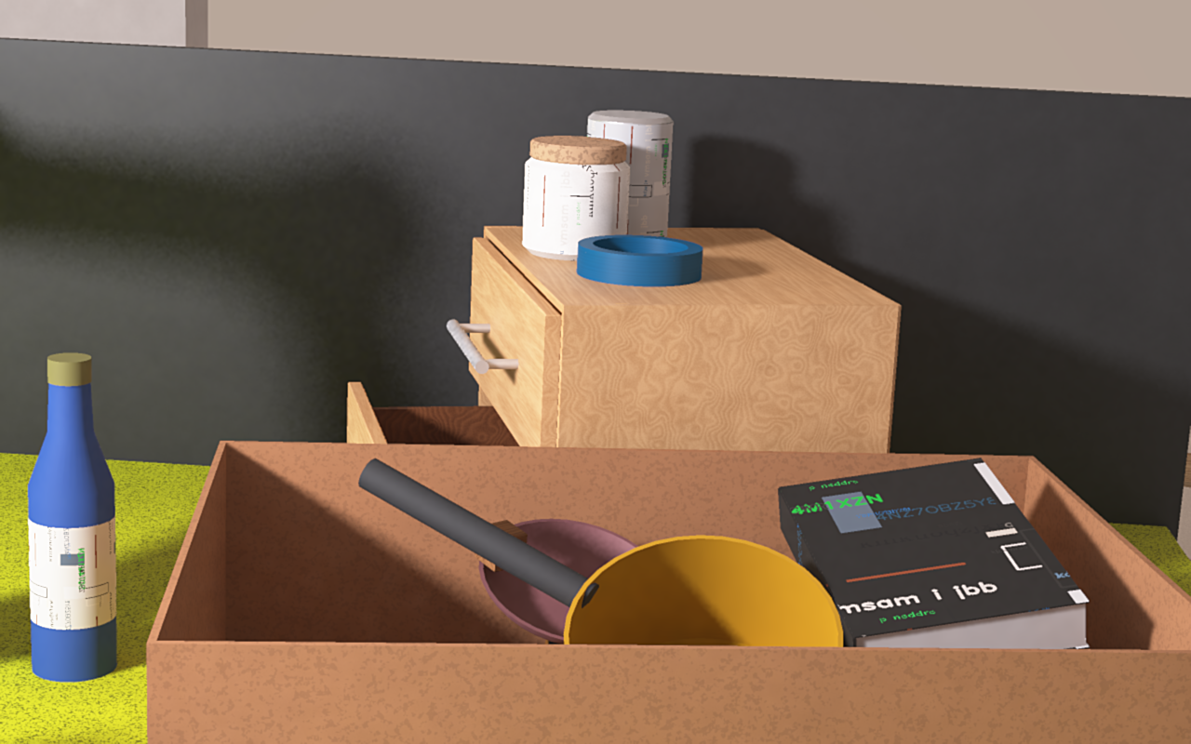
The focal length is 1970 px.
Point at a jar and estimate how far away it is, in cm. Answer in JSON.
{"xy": [573, 193], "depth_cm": 160.0}
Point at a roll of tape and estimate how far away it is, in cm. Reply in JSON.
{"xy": [639, 267], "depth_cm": 151.6}
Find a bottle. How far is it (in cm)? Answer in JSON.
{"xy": [72, 536], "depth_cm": 137.9}
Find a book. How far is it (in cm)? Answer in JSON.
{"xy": [932, 561], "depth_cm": 124.9}
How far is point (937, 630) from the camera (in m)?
1.180
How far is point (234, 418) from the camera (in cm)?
193.7
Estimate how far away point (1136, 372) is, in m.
1.862
